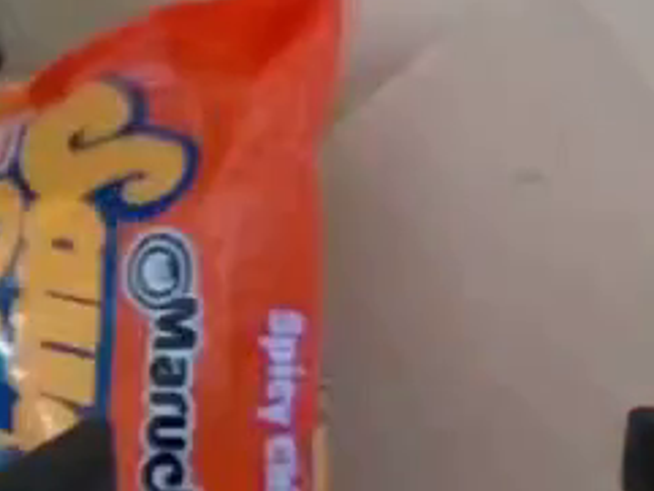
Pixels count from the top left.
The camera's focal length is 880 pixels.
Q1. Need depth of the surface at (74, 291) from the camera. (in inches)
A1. Around 4.7 inches

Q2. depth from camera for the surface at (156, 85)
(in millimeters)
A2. Around 127 millimeters

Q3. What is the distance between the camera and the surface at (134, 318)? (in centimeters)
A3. Around 11.7 centimeters

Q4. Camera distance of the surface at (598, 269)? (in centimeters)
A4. Around 15.0 centimeters

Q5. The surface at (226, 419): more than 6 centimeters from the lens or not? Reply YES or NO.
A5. YES

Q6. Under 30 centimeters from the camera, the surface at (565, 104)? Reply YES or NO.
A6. YES

